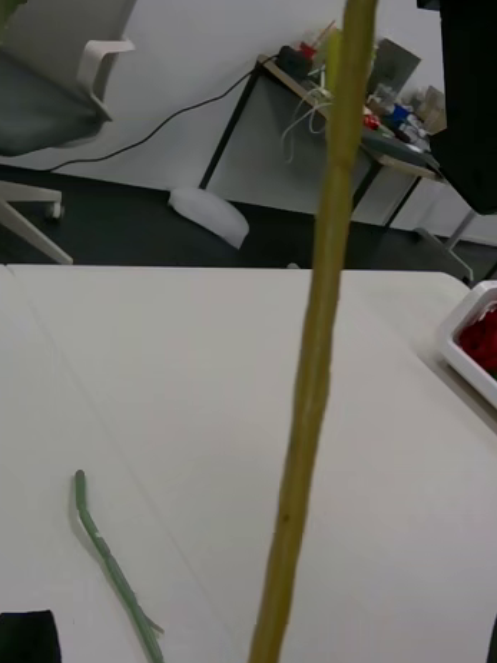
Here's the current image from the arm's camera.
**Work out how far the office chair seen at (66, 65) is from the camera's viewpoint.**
About 61.3 inches.

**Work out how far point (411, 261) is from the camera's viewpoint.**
About 135.8 inches.

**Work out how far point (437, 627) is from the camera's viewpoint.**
About 15.8 inches.

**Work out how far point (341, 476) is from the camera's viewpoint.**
About 19.1 inches.

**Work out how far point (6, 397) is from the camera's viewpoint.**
About 15.4 inches.

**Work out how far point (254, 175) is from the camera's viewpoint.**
About 106.4 inches.

